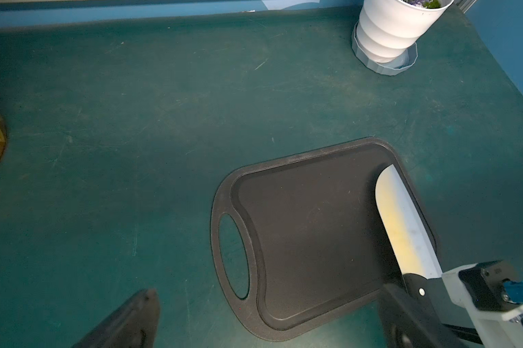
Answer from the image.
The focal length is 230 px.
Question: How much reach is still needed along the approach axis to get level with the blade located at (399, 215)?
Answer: Roughly 178 mm

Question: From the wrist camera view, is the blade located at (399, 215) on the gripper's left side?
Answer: No

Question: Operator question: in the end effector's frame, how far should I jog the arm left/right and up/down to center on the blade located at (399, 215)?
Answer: Right 176 mm; down 118 mm

